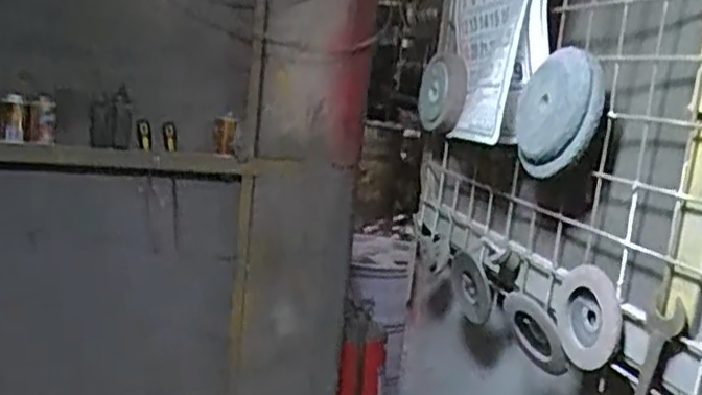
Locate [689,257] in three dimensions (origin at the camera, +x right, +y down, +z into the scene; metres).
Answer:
(0.270, 0.048, 0.573)

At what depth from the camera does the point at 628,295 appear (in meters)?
0.659

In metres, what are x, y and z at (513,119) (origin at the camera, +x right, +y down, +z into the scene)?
(0.176, -0.084, 0.780)

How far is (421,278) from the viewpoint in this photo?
1.129 meters

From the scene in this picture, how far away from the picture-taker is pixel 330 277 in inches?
62.27

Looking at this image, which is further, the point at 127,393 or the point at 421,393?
the point at 127,393

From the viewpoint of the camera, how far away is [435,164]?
1.074 metres

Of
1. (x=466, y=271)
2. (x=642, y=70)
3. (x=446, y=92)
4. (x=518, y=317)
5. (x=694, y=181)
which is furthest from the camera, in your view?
(x=446, y=92)

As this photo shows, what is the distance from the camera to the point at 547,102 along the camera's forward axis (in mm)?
721

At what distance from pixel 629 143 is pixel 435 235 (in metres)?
0.388

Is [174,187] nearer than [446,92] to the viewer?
No

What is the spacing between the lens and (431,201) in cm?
108.4

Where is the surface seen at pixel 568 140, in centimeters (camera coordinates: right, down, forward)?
(20.7, -5.4, 68.4)

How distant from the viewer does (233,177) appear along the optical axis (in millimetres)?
1575

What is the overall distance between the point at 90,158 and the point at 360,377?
78.5 centimetres

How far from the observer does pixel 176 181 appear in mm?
1529

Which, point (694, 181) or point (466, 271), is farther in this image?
point (466, 271)

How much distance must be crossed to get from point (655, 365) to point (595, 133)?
21.8 cm

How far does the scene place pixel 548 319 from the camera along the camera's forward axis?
74.0 centimetres

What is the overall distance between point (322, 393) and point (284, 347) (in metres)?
0.156

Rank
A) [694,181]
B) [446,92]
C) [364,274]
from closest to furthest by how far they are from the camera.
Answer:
[694,181] < [446,92] < [364,274]

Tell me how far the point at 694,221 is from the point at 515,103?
0.253m

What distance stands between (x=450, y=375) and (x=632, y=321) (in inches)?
18.11
